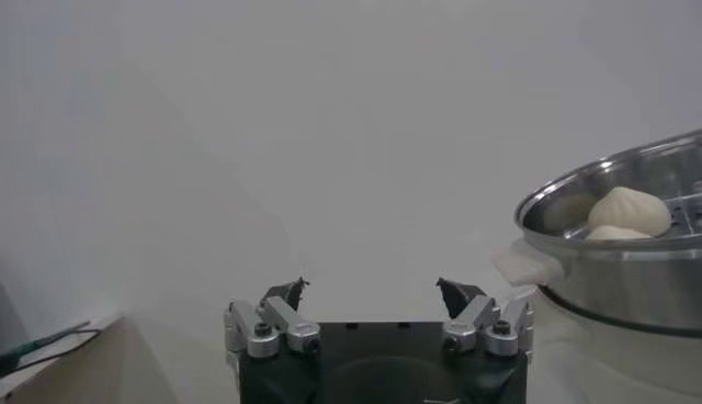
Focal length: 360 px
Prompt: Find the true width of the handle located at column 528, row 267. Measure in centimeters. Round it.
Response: around 4 cm

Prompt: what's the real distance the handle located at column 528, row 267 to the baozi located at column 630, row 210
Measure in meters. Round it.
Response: around 0.15 m

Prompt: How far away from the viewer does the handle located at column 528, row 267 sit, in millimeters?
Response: around 342 mm

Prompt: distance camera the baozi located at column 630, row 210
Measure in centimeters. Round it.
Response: around 38 cm

